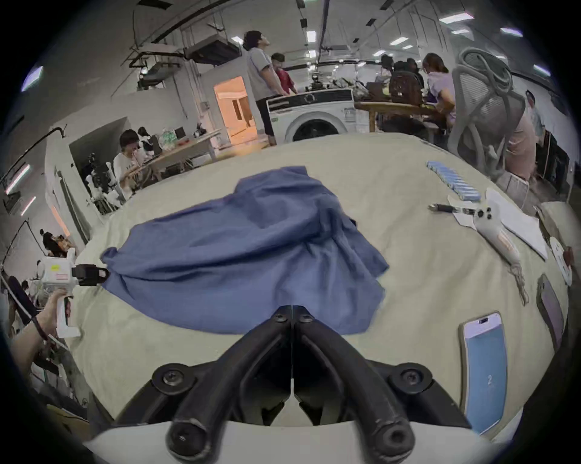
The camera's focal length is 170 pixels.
0.5 m — is the spot at (372, 130) closer than that to the camera? Write 1 for yes and 0 for no. Answer: 0
The spot at (285, 115) is how far from the camera? Round it. Tell me briefly. Answer: Roughly 1.00 m from the viewpoint.
From where this photo was taken, how far away is the spot at (160, 127)? Round it. Tell me briefly. Answer: The depth is 3.50 m.
Who's farther from the camera here, the spot at (162, 105) or the spot at (223, 279)? Tell me briefly. Answer: It's the spot at (162, 105).
